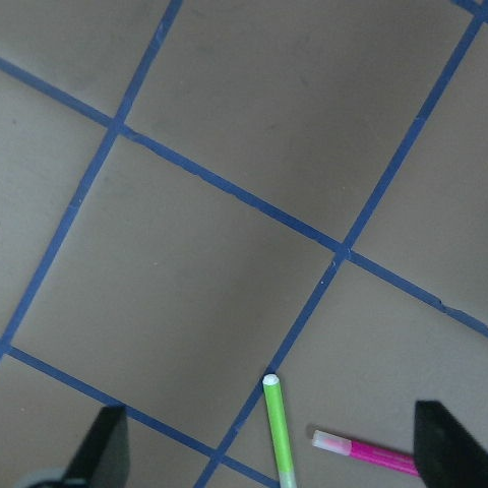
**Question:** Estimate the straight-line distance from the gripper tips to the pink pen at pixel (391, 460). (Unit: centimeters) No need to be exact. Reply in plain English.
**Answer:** The pink pen at pixel (391, 460) sits 37 centimeters from the gripper's fingertips.

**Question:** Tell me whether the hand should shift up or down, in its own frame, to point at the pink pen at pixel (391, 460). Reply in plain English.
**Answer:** For pointing at the pink pen at pixel (391, 460), the required vertical shift in the tool frame is down.

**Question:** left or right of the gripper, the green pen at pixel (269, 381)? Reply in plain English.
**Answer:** Relative to the gripper, the green pen at pixel (269, 381) is on the right.

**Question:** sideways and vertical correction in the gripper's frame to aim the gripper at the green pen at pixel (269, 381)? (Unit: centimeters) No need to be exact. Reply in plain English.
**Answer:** The sideways and vertical offset from the gripper's axis to the green pen at pixel (269, 381) is 2 centimeters right and 10 centimeters down.

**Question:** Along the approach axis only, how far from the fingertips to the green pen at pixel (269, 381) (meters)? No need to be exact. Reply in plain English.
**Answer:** Projected onto the approach axis, the distance from the fingertips to the green pen at pixel (269, 381) comes to 0.28 meters.

